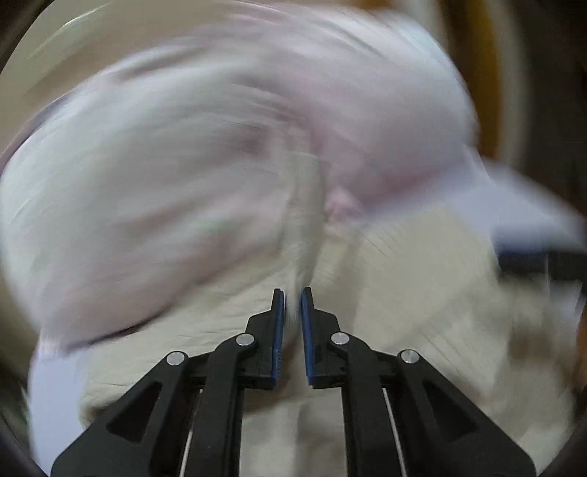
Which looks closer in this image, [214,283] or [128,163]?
[128,163]

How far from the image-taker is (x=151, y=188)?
0.207 m

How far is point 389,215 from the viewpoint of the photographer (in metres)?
0.335

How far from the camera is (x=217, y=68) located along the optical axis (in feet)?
0.690

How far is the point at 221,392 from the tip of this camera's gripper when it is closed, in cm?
8.1

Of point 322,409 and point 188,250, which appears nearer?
point 322,409

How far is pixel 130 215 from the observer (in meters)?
0.200

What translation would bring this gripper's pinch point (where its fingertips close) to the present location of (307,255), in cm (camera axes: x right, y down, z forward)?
(1.9, -1.6, 14.8)

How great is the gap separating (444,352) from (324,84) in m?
0.360

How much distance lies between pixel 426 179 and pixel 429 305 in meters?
0.283

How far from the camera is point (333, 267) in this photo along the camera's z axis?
269mm

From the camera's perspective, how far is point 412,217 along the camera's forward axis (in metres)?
0.319

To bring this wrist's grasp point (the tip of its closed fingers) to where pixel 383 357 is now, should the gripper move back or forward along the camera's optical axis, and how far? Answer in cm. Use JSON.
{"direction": "back", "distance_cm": 6.3}

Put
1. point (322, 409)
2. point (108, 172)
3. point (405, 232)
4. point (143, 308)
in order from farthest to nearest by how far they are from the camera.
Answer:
1. point (405, 232)
2. point (143, 308)
3. point (108, 172)
4. point (322, 409)

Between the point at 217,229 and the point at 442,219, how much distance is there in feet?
1.074

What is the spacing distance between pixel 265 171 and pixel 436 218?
0.268 metres

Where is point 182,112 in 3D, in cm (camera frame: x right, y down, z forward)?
(-12.1, -14.2, 20.2)

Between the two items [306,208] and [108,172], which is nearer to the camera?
[108,172]

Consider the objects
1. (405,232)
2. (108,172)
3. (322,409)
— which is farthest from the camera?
(405,232)

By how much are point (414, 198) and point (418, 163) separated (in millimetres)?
65

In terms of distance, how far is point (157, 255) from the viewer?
0.225 metres

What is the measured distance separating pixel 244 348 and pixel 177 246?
0.646ft

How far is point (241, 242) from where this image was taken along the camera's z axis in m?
0.269

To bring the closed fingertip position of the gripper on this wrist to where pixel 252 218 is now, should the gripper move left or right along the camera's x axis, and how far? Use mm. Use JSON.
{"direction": "left", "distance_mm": 47}

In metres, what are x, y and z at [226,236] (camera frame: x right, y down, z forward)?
(-0.077, -0.005, 0.257)

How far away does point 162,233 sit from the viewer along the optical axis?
22.4 cm

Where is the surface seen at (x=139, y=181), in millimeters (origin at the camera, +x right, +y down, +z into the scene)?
(-165, -63, 198)
